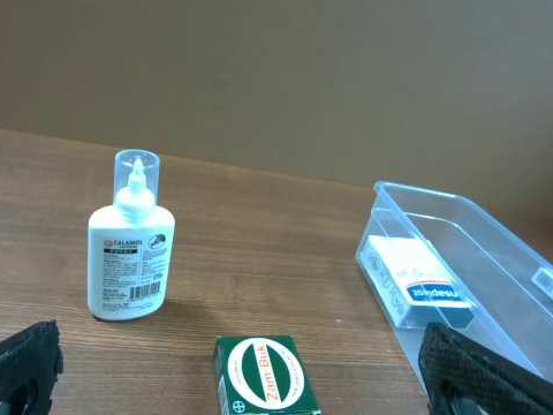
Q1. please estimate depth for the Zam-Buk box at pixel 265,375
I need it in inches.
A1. about 10.4 in

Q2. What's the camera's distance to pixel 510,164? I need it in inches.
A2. about 28.6 in

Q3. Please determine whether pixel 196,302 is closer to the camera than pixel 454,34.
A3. yep

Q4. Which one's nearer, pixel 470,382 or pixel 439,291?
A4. pixel 470,382

